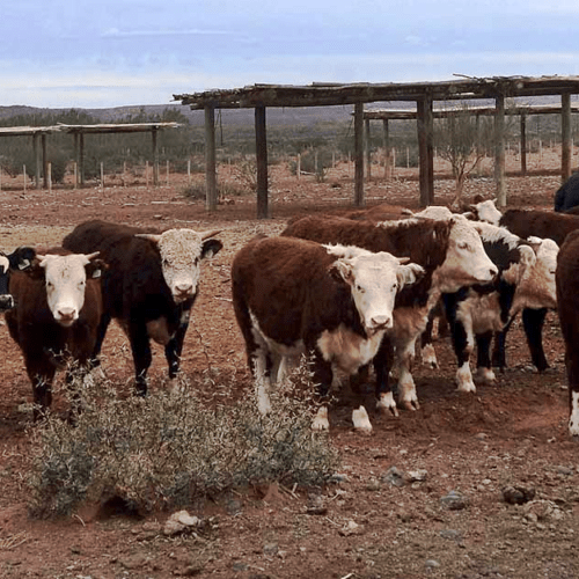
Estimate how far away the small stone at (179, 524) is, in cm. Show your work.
Edges: (162, 532), (200, 519)
Real size ≈ 22.1 cm
Apparent size = sqrt((200 - 162)^2 + (532 - 519)^2) = 40 px
Focal length ≈ 1240 px
Depth = focal length * real size / apparent size = 1240 * 22.1 / 40 = 685.1 cm
